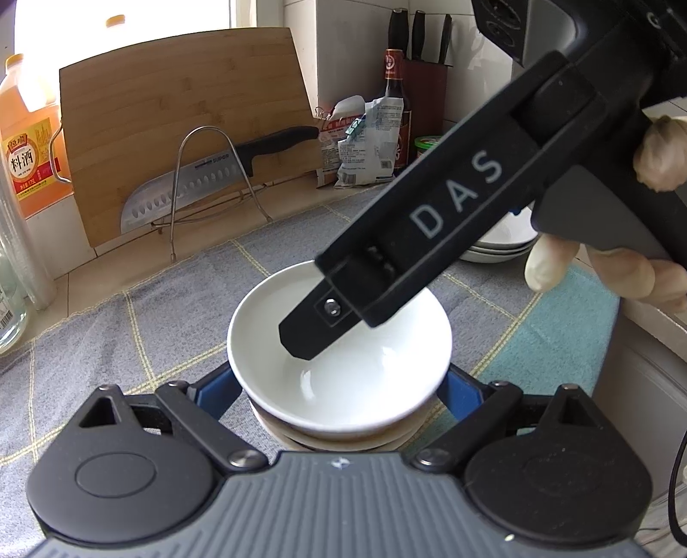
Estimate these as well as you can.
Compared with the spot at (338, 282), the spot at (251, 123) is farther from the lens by 12.5 inches.
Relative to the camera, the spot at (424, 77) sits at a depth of 19.4 inches.
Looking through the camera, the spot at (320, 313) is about 3.8 inches away.
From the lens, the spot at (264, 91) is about 15.3 inches away.
